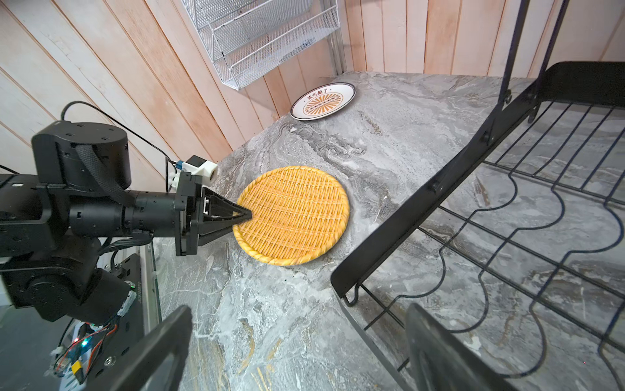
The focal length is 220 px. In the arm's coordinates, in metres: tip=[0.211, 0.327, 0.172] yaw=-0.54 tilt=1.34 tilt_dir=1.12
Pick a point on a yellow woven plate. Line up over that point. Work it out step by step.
Yellow woven plate: at (296, 201)
Going straight down, the gripper lands at: (355, 390)
Error right in the picture ≈ -0.050 m
Error up in the picture ≈ 0.233 m
Picture right, in the arm's axes = (cos(yaw), sin(yaw)) = (cos(-0.54), sin(-0.54)) = (0.858, -0.514)
Picture up, in the arm's axes = (-sin(yaw), cos(yaw)) = (0.514, 0.858)
Move = error right × picture right + error up × picture up = -0.050 × (0.858, -0.514) + 0.233 × (0.514, 0.858) = (0.077, 0.226) m
Goal = tip + move = (0.211, 0.327) + (0.077, 0.226) = (0.288, 0.553) m
Distance to move = √(0.077² + 0.226²) = 0.239 m
Lined up to begin with (within 0.02 m)? 0.239 ≥ 0.02, so no
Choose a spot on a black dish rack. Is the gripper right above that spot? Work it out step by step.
Black dish rack: at (548, 153)
Going straight down, the gripper lands at: (355, 390)
Error right in the picture ≈ 0.288 m
Error up in the picture ≈ 0.198 m
Picture right, in the arm's axes = (cos(yaw), sin(yaw)) = (cos(-0.54), sin(-0.54)) = (0.858, -0.514)
Picture up, in the arm's axes = (-sin(yaw), cos(yaw)) = (0.514, 0.858)
Move = error right × picture right + error up × picture up = 0.288 × (0.858, -0.514) + 0.198 × (0.514, 0.858) = (0.349, 0.022) m
Goal = tip + move = (0.211, 0.327) + (0.349, 0.022) = (0.560, 0.349) m
Distance to move = √(0.349² + 0.022²) = 0.350 m
Lined up (within 0.02 m)? 0.350 ≥ 0.02, so no
